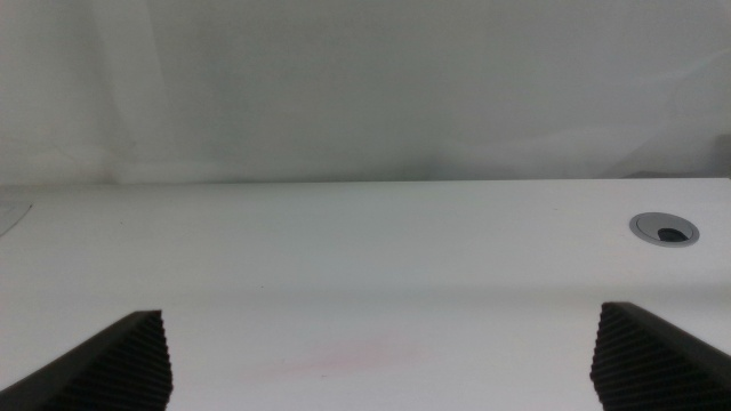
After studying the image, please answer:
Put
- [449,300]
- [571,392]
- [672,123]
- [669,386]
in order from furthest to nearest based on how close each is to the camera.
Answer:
[672,123] → [449,300] → [571,392] → [669,386]

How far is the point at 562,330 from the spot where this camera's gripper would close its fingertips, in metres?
0.299

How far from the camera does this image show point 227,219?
54.7 centimetres

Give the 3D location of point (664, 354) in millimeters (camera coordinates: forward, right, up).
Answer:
(94, 56, -27)

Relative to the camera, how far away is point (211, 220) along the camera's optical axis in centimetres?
54.7

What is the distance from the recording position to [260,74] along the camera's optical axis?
0.552 m

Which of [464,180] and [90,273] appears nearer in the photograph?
[90,273]

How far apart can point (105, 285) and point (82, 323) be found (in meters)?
0.048

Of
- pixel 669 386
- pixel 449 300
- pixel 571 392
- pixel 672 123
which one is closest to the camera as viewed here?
pixel 669 386

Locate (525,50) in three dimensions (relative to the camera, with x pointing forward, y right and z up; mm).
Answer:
(528, 172, 161)

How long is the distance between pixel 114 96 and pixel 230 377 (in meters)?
0.368

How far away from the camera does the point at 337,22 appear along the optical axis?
52.0 centimetres

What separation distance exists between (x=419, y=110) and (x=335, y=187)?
12.9 centimetres

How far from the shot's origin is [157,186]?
0.625m

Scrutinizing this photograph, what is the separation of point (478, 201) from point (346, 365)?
0.258 meters

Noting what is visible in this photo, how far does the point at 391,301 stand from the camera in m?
0.415

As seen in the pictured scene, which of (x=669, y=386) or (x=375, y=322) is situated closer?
(x=669, y=386)

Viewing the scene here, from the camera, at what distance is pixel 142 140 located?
600 mm

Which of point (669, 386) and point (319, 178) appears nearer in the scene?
point (669, 386)

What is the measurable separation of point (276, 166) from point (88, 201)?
22.1 centimetres

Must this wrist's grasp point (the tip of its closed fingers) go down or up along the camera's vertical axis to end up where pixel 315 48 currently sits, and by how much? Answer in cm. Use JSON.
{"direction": "up", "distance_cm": 19.7}

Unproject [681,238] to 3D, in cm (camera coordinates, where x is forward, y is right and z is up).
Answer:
(46.5, 29.0, -2.7)

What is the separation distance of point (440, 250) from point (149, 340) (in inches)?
15.07

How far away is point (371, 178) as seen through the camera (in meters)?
0.617

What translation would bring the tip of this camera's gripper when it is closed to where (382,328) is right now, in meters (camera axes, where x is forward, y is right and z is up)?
(0.271, 0.011, -0.059)

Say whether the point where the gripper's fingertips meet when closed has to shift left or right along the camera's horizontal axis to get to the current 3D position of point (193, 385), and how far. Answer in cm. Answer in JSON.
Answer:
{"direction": "left", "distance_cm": 12.0}

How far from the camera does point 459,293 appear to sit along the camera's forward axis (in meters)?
0.417
